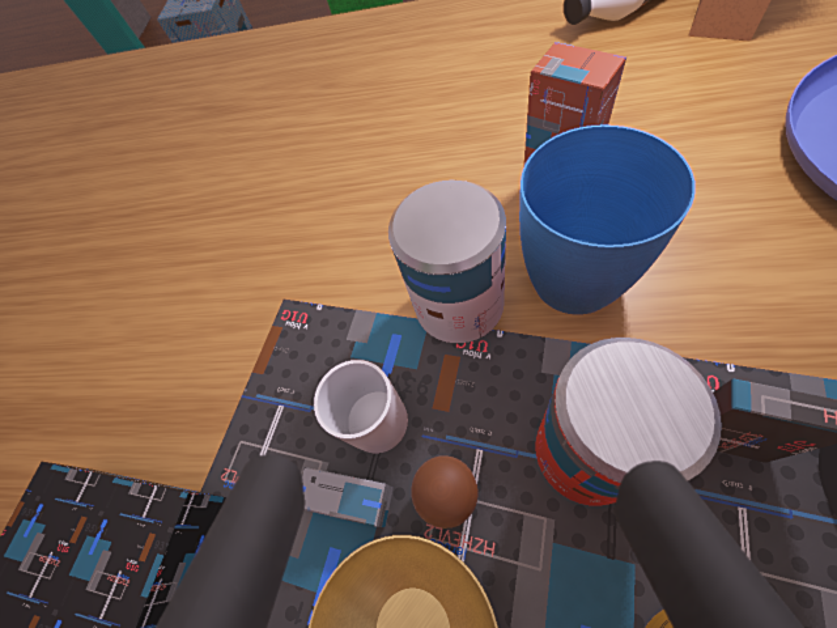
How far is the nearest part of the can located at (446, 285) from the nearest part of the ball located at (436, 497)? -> 8.9 cm
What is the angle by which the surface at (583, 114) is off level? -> 90°
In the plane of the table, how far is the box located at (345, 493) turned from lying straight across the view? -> 11°
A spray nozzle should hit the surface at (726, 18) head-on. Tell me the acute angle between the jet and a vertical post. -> 90°
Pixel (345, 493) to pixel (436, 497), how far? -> 6.4 cm
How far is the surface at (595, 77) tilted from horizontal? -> 0°
